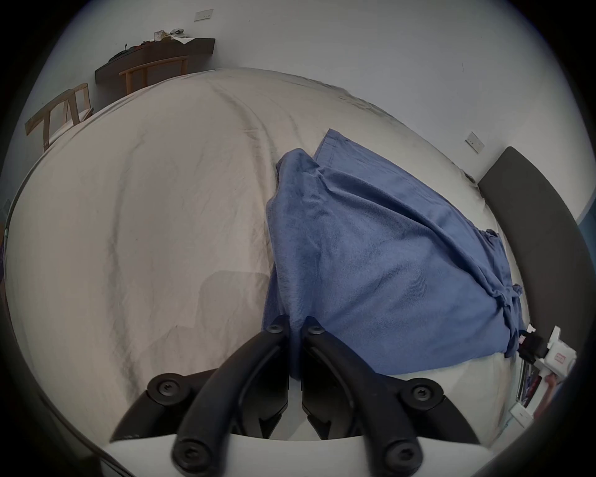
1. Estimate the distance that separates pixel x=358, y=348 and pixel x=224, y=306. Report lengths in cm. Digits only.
10.5
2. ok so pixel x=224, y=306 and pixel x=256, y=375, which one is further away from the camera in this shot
pixel x=224, y=306
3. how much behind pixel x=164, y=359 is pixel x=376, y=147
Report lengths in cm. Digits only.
26.3
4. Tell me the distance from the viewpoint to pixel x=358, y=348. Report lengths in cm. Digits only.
11.8
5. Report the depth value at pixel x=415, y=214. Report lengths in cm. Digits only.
21.7
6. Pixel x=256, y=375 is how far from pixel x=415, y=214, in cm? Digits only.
26.1
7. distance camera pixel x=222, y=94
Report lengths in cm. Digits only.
31.2
